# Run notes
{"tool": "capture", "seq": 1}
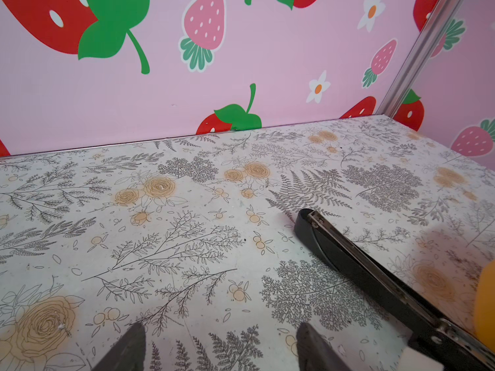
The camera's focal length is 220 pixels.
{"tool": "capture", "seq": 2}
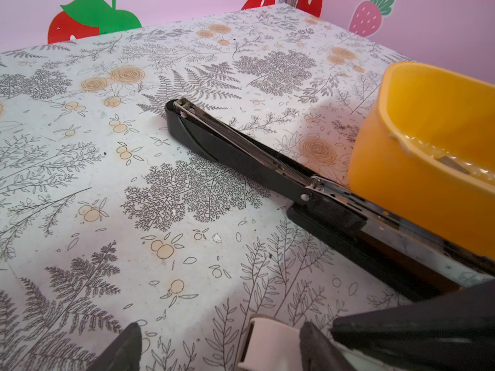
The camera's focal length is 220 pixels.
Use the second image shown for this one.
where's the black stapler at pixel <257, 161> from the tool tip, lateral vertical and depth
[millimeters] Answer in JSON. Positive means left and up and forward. {"left_mm": -29, "up_mm": 41, "forward_mm": 107}
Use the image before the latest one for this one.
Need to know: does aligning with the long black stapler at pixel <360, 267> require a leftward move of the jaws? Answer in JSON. {"answer": false}
